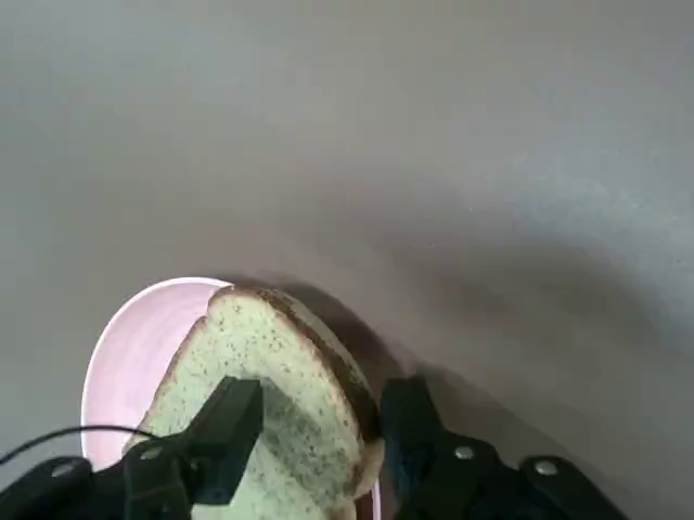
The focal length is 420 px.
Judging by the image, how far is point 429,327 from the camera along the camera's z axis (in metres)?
0.19

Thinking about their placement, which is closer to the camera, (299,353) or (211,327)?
(299,353)

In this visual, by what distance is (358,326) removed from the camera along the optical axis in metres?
0.21

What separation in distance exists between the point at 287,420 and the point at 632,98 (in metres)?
0.18

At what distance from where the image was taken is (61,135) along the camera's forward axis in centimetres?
30.1

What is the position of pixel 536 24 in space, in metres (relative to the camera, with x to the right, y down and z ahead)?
(0.076, -0.098, 0.170)

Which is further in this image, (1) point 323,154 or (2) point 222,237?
(2) point 222,237

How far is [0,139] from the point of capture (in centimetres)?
33.3

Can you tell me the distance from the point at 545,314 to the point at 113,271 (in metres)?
0.27

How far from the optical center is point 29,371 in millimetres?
329

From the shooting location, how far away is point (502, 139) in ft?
0.58

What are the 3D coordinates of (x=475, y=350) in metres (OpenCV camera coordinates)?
(0.055, 0.038, 0.185)

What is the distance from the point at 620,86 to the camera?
0.520 ft

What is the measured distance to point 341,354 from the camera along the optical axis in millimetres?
165

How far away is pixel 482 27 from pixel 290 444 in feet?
0.62

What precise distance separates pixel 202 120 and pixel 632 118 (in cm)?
21.5

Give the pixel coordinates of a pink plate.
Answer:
(140, 336)

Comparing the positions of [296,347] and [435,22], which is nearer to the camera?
[296,347]
